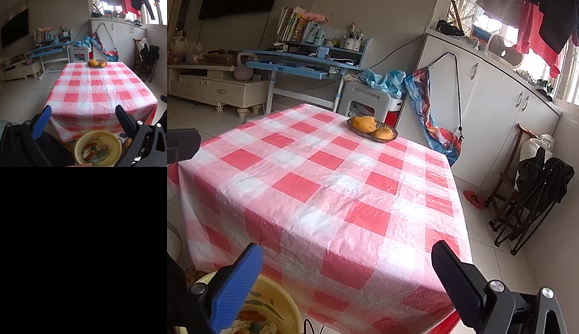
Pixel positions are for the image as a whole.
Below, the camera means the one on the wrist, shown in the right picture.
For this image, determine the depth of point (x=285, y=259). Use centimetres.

23.4

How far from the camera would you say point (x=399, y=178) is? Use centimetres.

41.2

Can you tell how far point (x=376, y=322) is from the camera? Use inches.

10.2

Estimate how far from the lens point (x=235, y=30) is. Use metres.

1.449

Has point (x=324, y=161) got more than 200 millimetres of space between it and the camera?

Yep.

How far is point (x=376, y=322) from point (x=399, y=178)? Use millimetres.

269

